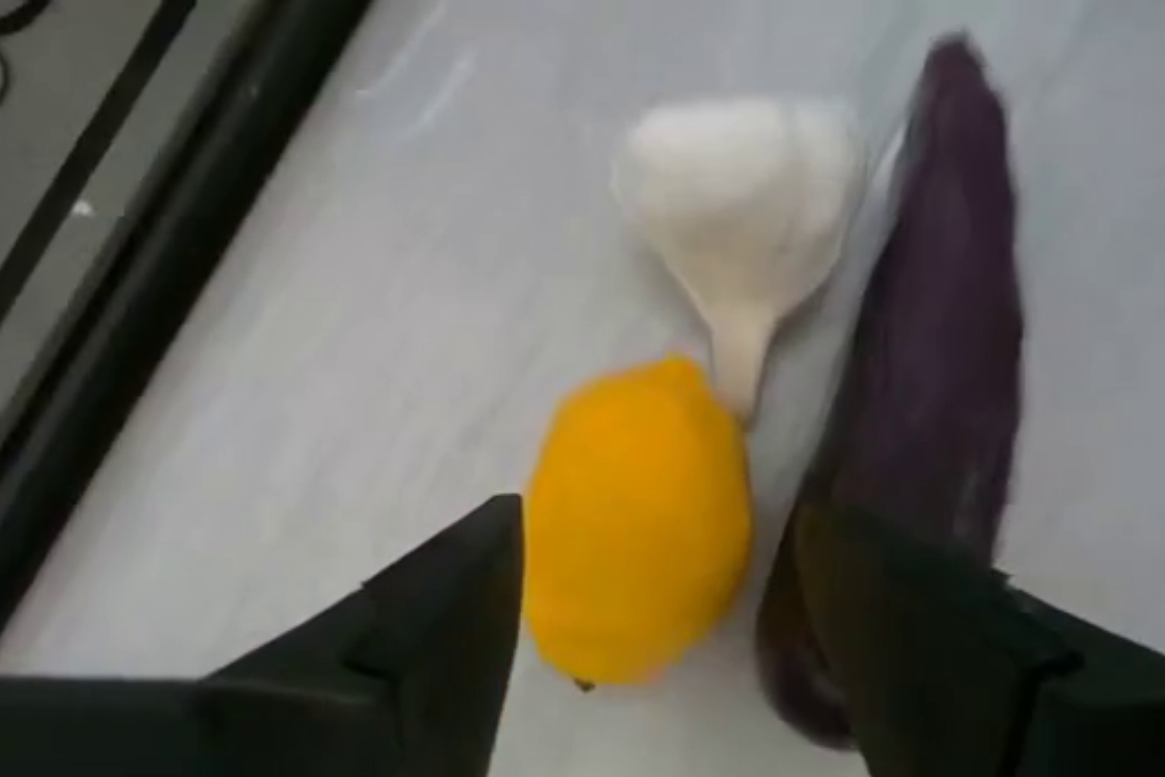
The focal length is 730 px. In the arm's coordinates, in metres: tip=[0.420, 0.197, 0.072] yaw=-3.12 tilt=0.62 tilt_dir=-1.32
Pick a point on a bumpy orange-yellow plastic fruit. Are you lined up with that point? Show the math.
Bumpy orange-yellow plastic fruit: pixel (641, 503)
Going straight down, the gripper lands at: (676, 550)
Offset right in the picture ~ -0.006 m
Offset up in the picture ~ 0.008 m
Picture right, in the arm's axes = (cos(yaw), sin(yaw)) = (cos(-3.12), sin(-3.12)) = (-1.000, -0.022)
Picture up, in the arm's axes = (-sin(yaw), cos(yaw)) = (0.022, -1.000)
Move = offset right * picture right + offset up * picture up = -0.006 * (-1.000, -0.022) + 0.008 * (0.022, -1.000) = (0.006, -0.008) m
Goal = tip + move = (0.420, 0.197) + (0.006, -0.008) = (0.426, 0.189) m
Length of the move = sqrt(0.006**2 + (-0.008)**2) = 0.010 m
Lined up (within 0.02 m)? 0.010 < 0.02, so yes
